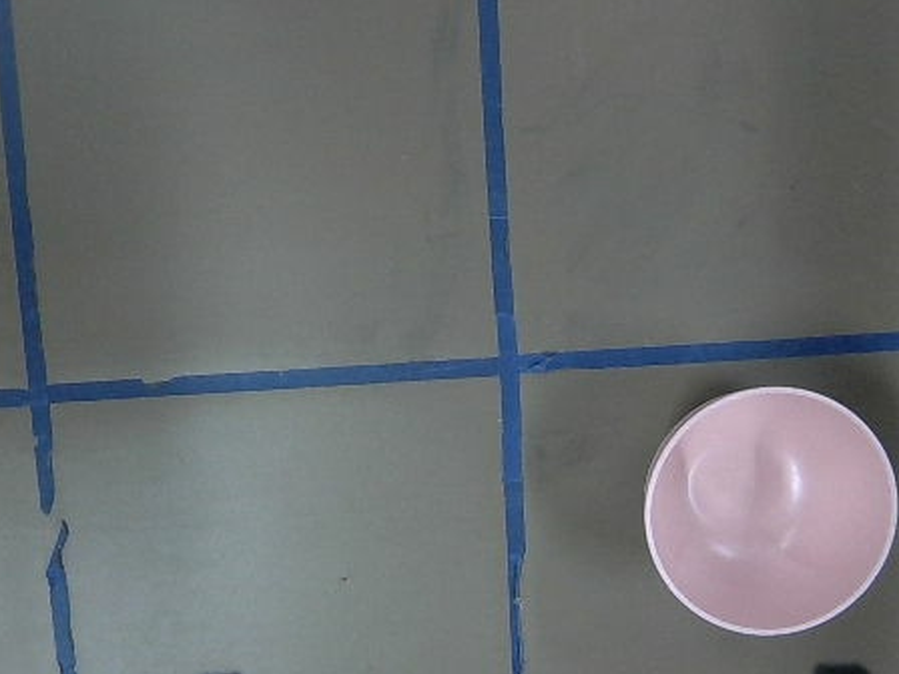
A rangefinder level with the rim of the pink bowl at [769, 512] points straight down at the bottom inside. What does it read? Approximately 50 millimeters
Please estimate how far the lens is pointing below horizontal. Approximately 85°
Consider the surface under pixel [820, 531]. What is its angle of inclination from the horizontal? Approximately 56°
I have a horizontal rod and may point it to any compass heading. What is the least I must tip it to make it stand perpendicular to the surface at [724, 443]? Approximately 84°
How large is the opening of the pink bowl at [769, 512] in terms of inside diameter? Approximately 113 millimeters
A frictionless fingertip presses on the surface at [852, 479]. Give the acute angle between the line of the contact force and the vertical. Approximately 62°
